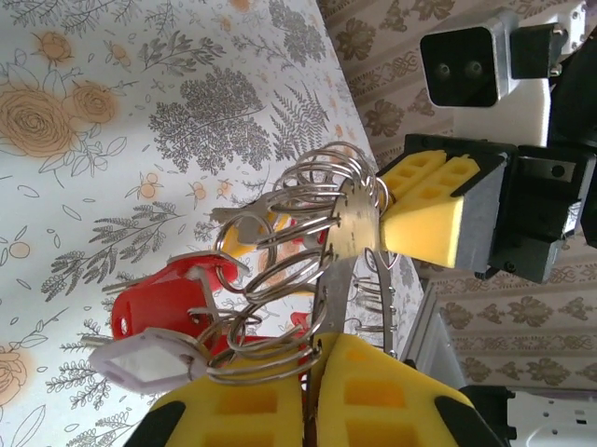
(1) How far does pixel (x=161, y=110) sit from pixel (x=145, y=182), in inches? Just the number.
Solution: 2.6
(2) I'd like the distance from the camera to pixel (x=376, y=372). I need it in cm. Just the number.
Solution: 7.2
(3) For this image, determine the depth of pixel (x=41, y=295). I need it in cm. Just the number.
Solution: 20.0
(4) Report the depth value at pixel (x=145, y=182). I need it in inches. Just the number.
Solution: 10.5
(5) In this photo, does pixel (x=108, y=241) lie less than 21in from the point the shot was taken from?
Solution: yep
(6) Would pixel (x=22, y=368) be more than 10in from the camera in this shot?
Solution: nope
